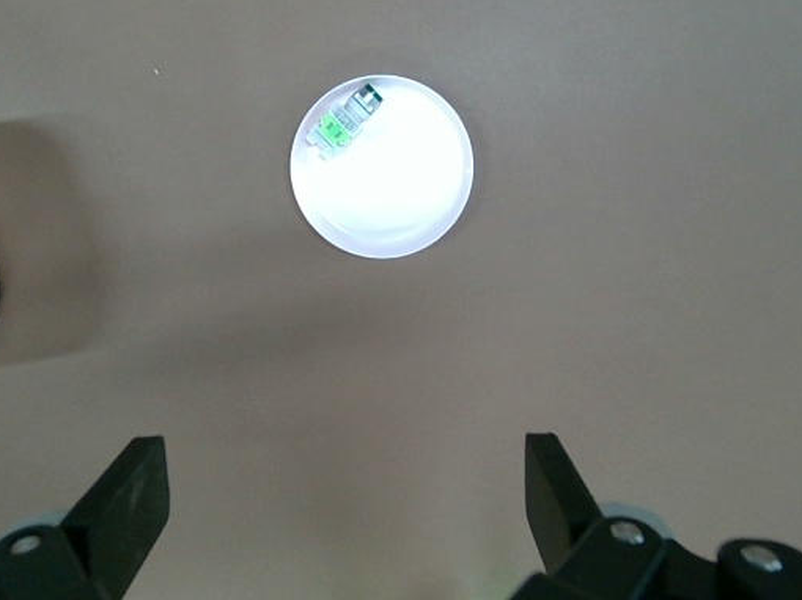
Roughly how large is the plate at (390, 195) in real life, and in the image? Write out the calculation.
Physical size ≈ 18.2 cm
Opposite edges: (382, 76), (382, 258)
Size in the image = 258 - 76 = 182 px
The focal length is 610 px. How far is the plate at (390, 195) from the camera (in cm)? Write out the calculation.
Distance from the camera = focal length * physical size / size in the image = 610 * 18.2 / 182 = 61.0 cm
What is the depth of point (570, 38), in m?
0.603
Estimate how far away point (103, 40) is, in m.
0.616
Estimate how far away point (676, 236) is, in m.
0.629
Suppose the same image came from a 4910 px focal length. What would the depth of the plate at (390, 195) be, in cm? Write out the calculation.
Distance from the camera = focal length * physical size / size in the image = 4910 * 18.2 / 182 = 491.0 cm
